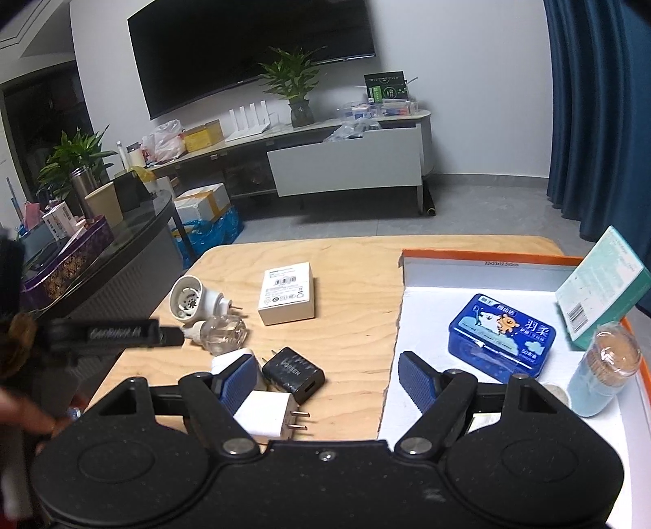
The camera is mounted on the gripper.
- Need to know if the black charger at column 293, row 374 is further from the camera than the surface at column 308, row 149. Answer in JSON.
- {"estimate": false}
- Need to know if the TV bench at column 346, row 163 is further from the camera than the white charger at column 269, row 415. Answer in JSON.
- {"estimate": true}
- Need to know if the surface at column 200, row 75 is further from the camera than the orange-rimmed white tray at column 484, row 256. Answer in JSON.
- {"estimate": true}
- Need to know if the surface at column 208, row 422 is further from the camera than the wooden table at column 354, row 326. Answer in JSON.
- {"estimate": false}
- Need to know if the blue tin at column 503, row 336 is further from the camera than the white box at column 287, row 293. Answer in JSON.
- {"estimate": false}
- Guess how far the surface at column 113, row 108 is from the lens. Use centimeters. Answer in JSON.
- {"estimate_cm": 142.1}
